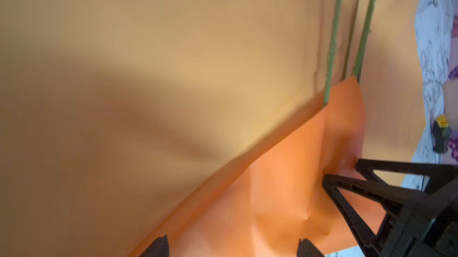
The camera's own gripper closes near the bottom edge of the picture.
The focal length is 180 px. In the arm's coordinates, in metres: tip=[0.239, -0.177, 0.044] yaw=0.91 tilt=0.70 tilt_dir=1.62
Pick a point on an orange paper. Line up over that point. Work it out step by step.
Orange paper: at (235, 228)
Spot straight below the gripper: (203, 225)
Gap right in the picture ≈ 0.025 m
Gap up in the picture ≈ -0.007 m
Picture right, in the arm's axes = (cos(yaw), sin(yaw)) = (cos(0.91), sin(0.91)) = (0.614, 0.790)
Picture up, in the arm's axes = (-sin(yaw), cos(yaw)) = (-0.790, 0.614)
Move = gap right * picture right + gap up * picture up = 0.025 * (0.614, 0.790) + (-0.007) * (-0.790, 0.614) = (0.021, 0.015) m
Goal = tip + move = (0.239, -0.177) + (0.021, 0.015) = (0.260, -0.162) m
Distance to move = sqrt(0.021^2 + 0.015^2) = 0.026 m
Lined up before the move (within 0.02 m)? 0.026 >= 0.02, so no
